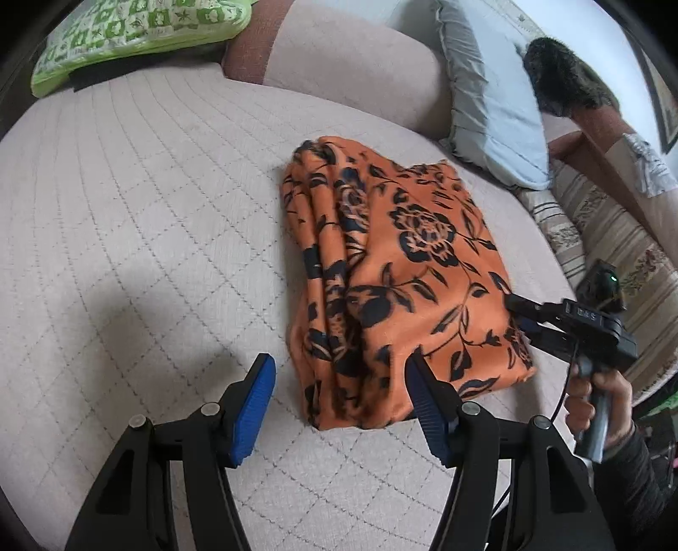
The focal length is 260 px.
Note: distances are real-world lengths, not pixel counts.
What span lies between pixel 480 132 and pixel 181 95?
0.518m

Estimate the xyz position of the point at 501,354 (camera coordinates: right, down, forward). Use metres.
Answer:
(0.129, 0.052, 0.172)

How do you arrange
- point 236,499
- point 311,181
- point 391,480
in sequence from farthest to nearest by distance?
point 311,181 → point 391,480 → point 236,499

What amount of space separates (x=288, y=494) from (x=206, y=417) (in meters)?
0.091

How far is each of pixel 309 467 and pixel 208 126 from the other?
0.340 m

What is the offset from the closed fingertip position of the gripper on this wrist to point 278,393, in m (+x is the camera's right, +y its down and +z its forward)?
(-0.035, 0.028, 0.015)

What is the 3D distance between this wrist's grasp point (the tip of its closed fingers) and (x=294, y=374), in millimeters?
40

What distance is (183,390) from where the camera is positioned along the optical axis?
0.122 meters

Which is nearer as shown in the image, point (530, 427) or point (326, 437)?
point (530, 427)

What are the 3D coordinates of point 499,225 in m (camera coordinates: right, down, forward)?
(0.288, -0.114, 0.388)

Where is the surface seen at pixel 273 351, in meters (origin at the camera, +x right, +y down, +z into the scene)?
(-0.040, 0.039, 0.157)

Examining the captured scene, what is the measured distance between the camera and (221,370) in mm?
138

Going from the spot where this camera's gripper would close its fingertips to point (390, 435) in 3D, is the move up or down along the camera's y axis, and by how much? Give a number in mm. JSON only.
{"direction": "down", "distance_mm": 64}

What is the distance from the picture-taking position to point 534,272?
0.368 m

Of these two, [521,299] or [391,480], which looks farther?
[521,299]

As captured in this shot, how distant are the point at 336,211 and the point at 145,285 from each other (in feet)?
0.459

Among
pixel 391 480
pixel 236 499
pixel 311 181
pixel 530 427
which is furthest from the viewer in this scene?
pixel 311 181

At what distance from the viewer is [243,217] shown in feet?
0.646

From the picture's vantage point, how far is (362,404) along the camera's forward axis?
0.126 metres

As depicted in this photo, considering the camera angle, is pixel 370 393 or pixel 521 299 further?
pixel 521 299

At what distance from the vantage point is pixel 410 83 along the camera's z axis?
40.7cm

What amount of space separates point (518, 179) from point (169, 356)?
27.32 inches

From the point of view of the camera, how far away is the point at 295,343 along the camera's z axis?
158 millimetres

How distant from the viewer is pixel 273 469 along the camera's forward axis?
0.120m

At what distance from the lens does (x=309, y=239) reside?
0.551 feet

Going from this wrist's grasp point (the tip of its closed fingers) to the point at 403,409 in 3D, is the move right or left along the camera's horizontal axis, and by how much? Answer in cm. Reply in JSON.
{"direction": "right", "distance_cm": 3.5}

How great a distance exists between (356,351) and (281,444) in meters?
0.071
